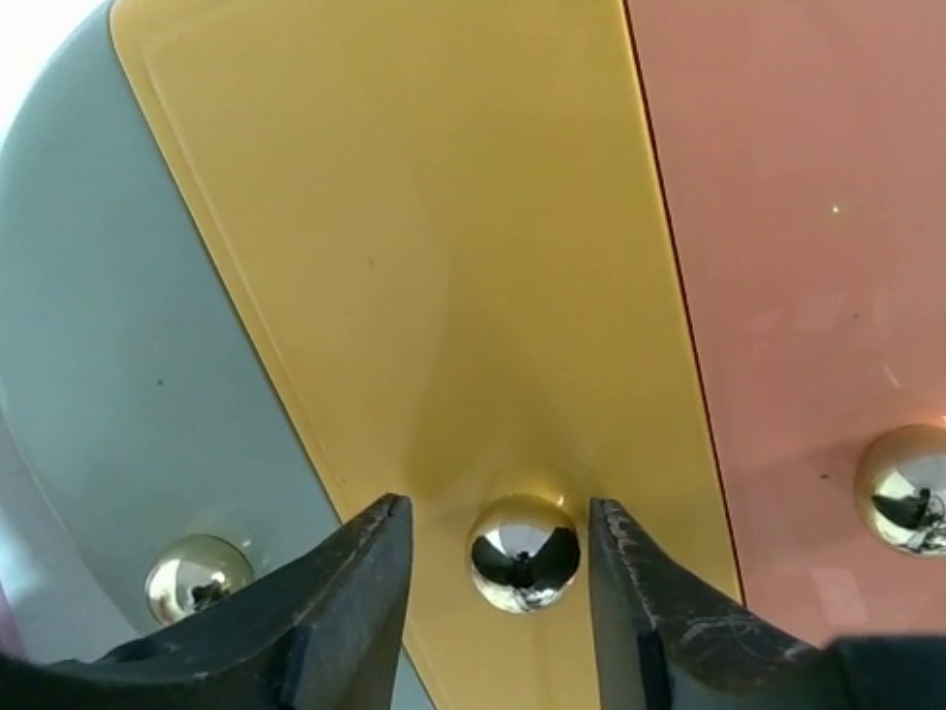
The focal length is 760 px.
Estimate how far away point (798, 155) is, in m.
0.115
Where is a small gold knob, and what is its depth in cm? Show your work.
Position in the image: (923, 482)
Opposite edges: (926, 428), (926, 556)
Span in the image = 556 - 428 = 128 px
Physical span ≈ 2.2 cm
Depth = focal length · physical span / span in the image = 760 · 2.2 / 128 = 13.1 cm
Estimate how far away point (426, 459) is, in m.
0.150
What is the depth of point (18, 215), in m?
0.137
